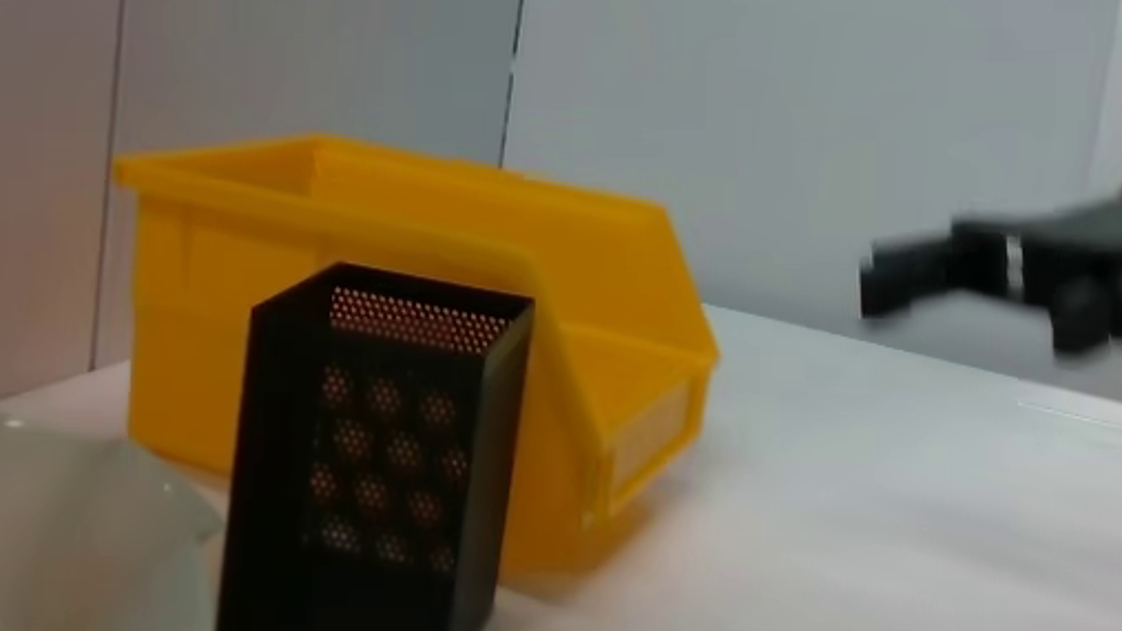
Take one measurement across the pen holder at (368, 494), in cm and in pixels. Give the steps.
Real size: about 8.9 cm
Edges: (235, 461), (508, 492)
Size in the image = sqrt((508 - 235)^2 + (492 - 461)^2) = 275 px
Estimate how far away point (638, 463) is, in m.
0.513
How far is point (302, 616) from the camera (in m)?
0.398
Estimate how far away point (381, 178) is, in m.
0.632
